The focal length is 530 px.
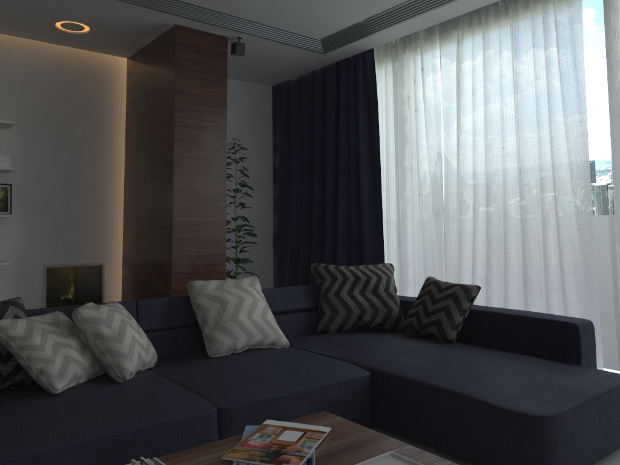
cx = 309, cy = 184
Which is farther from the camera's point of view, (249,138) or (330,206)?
(249,138)

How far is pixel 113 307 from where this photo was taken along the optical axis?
8.38 ft

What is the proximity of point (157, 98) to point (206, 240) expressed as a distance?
121 cm

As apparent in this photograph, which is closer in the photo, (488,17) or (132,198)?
(488,17)

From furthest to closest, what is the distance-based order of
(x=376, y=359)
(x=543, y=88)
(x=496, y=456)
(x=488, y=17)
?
(x=488, y=17)
(x=543, y=88)
(x=376, y=359)
(x=496, y=456)

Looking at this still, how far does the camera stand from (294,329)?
11.0 ft

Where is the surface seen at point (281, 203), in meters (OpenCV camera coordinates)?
(-0.30, 0.20, 5.67)

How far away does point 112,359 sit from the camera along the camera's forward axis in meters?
2.31

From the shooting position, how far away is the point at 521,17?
3.70 meters

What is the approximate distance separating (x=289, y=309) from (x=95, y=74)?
293 centimetres

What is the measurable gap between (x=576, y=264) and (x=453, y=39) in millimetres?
1898

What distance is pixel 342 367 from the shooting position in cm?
260

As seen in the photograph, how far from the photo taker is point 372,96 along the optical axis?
4706mm

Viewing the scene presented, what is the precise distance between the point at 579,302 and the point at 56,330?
2.95 meters

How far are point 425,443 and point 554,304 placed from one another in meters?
1.57

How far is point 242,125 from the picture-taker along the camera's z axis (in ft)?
18.5

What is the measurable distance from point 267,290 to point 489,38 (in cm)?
238

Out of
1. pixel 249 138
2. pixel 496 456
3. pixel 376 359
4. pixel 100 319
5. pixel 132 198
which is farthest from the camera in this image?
pixel 249 138

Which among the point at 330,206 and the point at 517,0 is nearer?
the point at 517,0

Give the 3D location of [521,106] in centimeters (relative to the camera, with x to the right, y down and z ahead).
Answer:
(143, -53, 364)

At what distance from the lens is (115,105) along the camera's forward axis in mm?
4942

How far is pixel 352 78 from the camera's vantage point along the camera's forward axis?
16.1ft

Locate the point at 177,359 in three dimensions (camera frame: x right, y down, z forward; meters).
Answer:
(-0.69, 0.91, 2.76)
